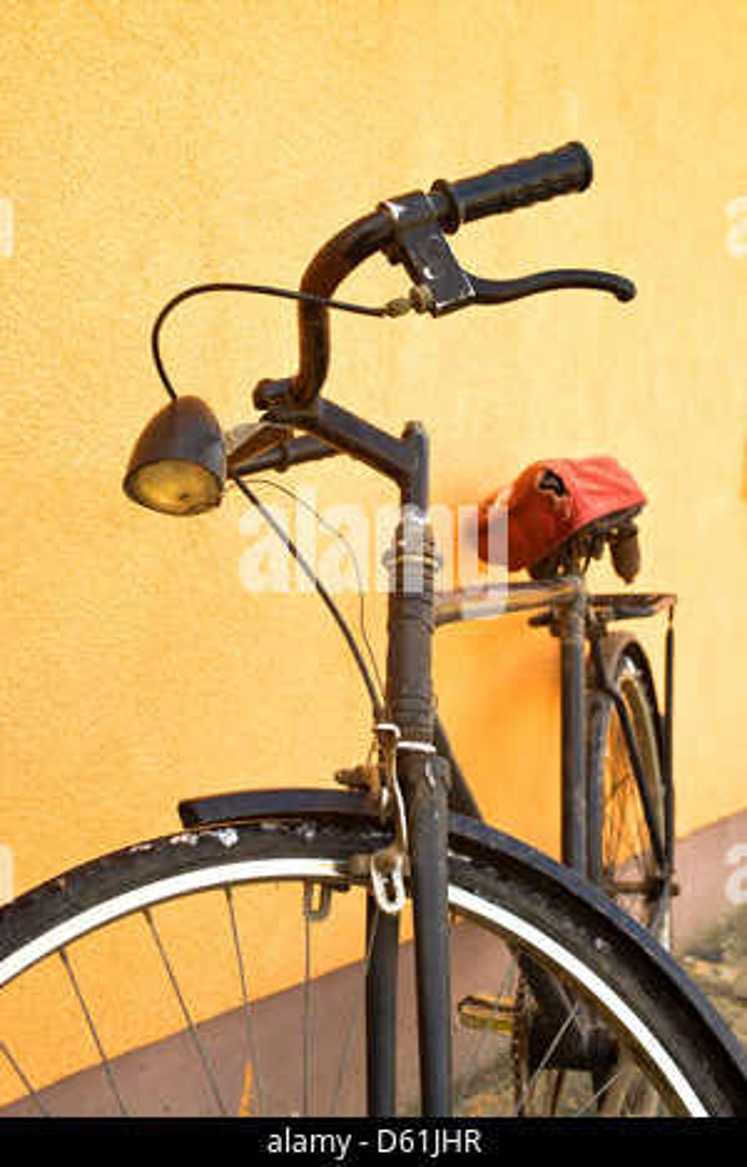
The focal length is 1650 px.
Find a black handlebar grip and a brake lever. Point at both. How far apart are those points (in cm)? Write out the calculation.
Black handlebar grip: at (516, 185), depth ≈ 121.2 cm
Brake lever: at (551, 284), depth ≈ 122.5 cm
Difference across the image ≈ 7.6 cm
Depth difference = 122.5 − 121.2 = 1.3 cm
Total distance = √(difference across the image² + depth difference²) = √(7.6² + 1.3²) = 7.7 cm
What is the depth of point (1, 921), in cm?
116.2
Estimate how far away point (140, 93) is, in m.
1.659
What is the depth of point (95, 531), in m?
1.696
